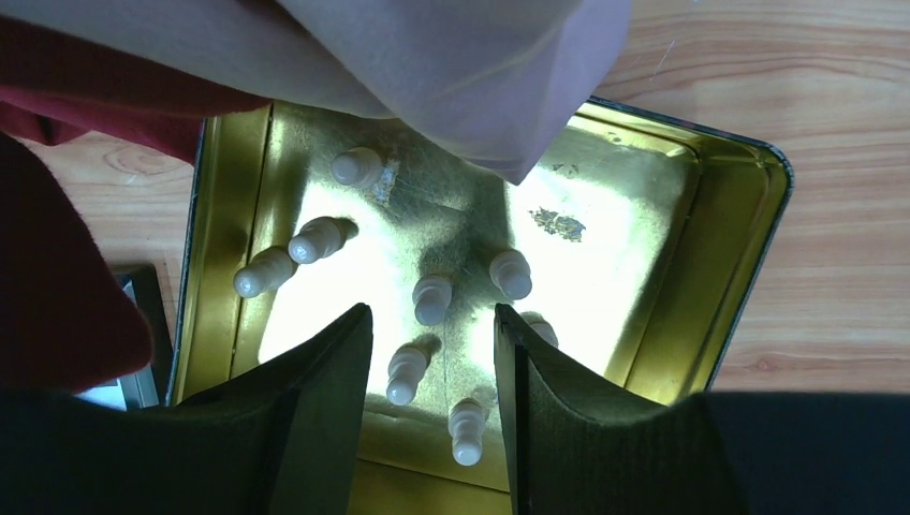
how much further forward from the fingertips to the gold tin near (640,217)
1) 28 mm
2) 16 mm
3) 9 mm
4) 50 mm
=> 4
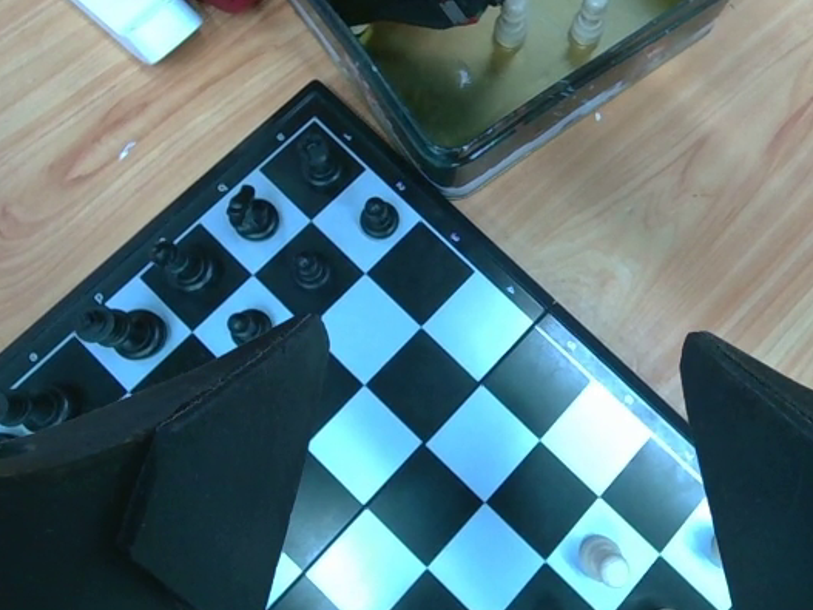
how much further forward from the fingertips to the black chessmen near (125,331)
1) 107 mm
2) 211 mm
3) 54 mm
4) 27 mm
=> 3
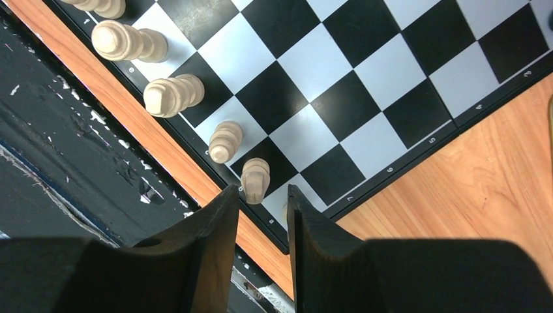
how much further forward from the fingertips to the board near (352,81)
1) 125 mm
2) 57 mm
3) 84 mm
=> 2
